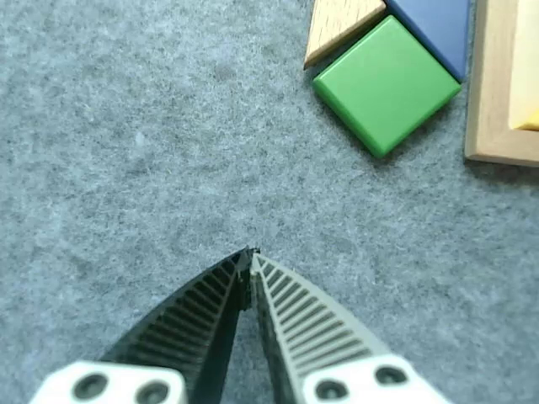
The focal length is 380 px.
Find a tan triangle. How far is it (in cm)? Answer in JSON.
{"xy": [338, 18], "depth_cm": 12.9}
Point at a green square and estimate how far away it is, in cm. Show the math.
Location: (386, 84)
Endpoints: (345, 122), (426, 49)
Size in pixels = sqrt((426 - 345)^2 + (122 - 49)^2) = 109 px
Actual size: about 3.6 cm
Depth = focal length * actual size / size in pixels = 380 * 3.6 / 109 = 12.6 cm
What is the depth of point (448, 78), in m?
0.126
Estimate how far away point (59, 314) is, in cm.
13.5
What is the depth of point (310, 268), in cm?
13.2
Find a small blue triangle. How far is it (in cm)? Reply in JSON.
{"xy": [436, 21], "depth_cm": 12.8}
